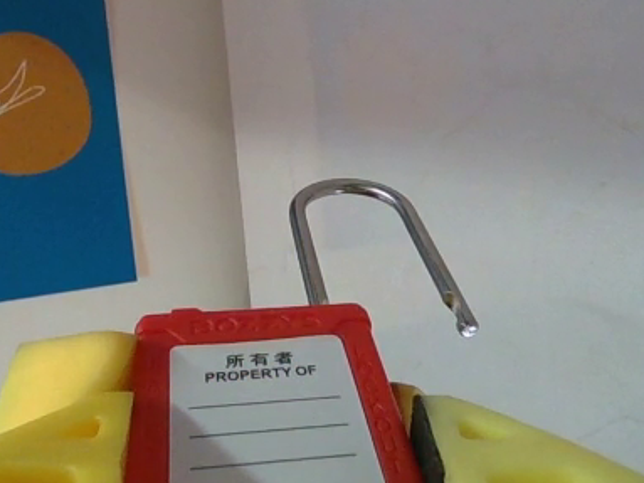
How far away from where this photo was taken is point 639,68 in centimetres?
22.6

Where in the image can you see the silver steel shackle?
(355,185)

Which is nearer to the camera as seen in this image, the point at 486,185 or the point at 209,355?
the point at 209,355

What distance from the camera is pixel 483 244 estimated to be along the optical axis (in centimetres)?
32.8

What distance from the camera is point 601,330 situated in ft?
0.866

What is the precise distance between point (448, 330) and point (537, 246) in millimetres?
97

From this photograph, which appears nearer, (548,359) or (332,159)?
(548,359)

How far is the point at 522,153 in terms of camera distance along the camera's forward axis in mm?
290

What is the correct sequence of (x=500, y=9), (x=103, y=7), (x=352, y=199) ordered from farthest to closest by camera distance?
(x=103, y=7), (x=352, y=199), (x=500, y=9)

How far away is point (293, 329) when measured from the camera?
10.2cm

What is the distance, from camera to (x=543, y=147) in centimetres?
27.7

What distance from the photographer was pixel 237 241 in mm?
830

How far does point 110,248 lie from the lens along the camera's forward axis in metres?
0.777

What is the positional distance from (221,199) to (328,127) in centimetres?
34.6

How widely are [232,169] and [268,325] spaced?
0.721 meters

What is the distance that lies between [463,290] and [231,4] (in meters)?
0.478

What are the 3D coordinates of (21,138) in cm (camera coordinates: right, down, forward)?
(-34.2, -11.6, 72.1)

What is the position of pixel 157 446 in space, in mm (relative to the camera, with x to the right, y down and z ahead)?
(-21, 26, 84)
